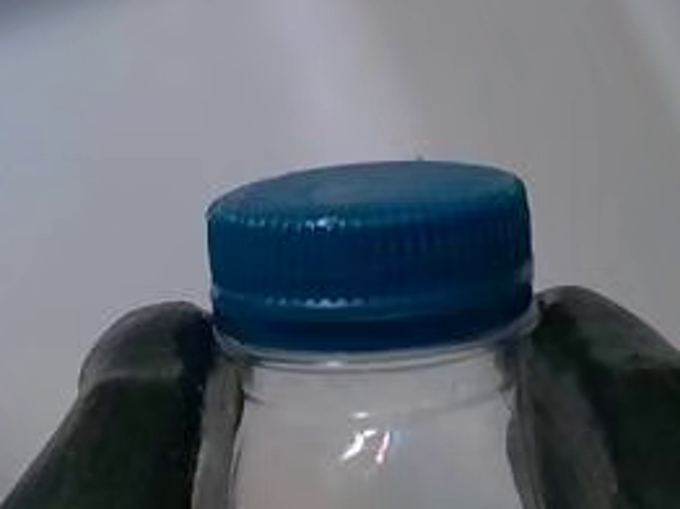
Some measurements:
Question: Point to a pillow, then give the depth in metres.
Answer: no pillow in view

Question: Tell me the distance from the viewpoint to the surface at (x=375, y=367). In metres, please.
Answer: 0.086 metres

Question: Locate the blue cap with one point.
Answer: (x=369, y=258)

